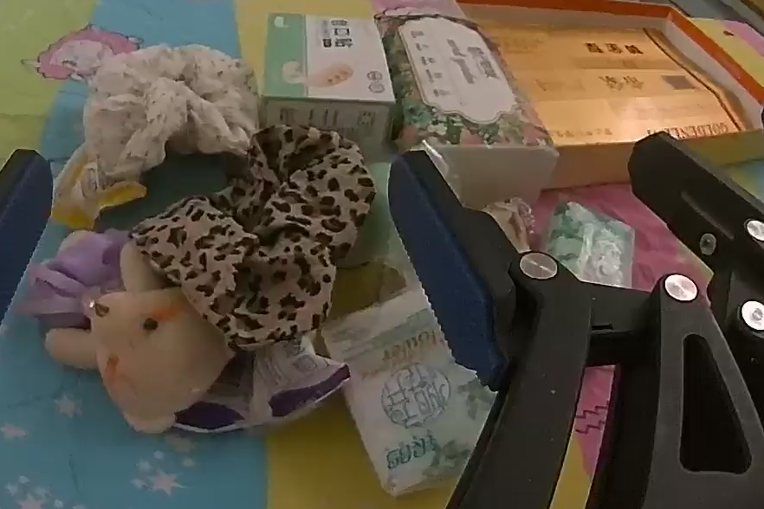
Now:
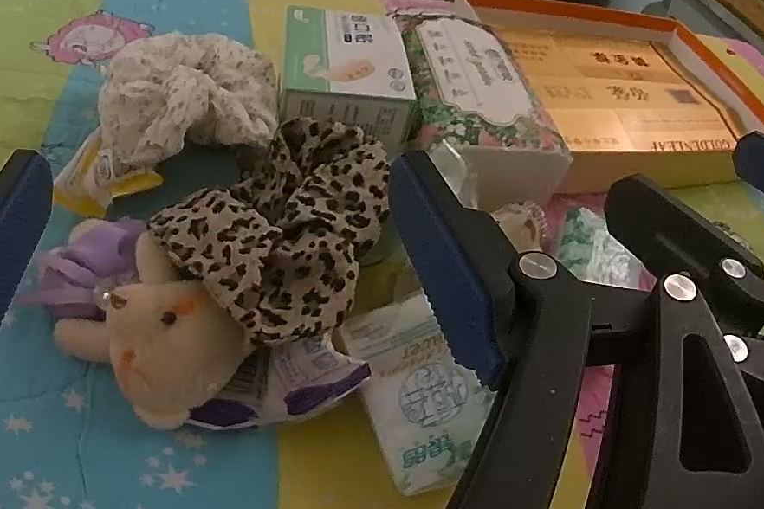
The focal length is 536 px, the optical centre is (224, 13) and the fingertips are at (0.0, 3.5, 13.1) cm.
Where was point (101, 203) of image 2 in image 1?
[90, 214]
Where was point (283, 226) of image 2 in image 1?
[259, 232]
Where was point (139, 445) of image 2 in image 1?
[130, 449]
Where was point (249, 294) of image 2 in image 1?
[224, 300]
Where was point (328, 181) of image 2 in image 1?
[304, 186]
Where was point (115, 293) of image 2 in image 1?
[99, 302]
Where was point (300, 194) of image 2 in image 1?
[275, 200]
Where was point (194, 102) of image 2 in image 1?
[173, 113]
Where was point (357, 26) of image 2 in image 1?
[337, 30]
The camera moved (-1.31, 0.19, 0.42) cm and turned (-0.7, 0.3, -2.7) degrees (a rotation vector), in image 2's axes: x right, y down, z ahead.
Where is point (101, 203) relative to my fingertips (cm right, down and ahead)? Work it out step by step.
Match in image 1: (90, 214)
Lens distortion: too large to triangulate
Depth by eye ≈ 24.4 cm
Right of the camera ≈ -6.0 cm
Down from the camera ≈ 9.2 cm
Offset = (right, down, depth) - fingertips = (-6.0, 9.2, 24.4) - (0.0, 3.5, 13.1) = (-6.0, 5.7, 11.3) cm
Between the fingers? no
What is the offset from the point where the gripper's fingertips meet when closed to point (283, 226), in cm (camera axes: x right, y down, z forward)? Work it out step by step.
Match in image 1: (259, 232)
Lens distortion: small
Without the rotation = (259, 232) rotated by (0.7, -0.3, 2.7) degrees = (246, 226)
Shift in x = 246 - 283 = -37 px
Pixels from centre = 246 - 224 = 22 px
Depth = (focal length × move right - pixels from centre × move ahead) / shift = (536 × (-1.31) - 22 × 0.42) / (-37) = (-702.16 - 9.24) / (-37) = -711.4 / (-37) = 19.2 cm
Right of the camera ≈ 2.2 cm
Down from the camera ≈ 8.1 cm
Offset = (right, down, depth) - fingertips = (2.2, 8.1, 19.2) - (0.0, 3.5, 13.1) = (2.2, 4.6, 6.1) cm
Between the fingers? no
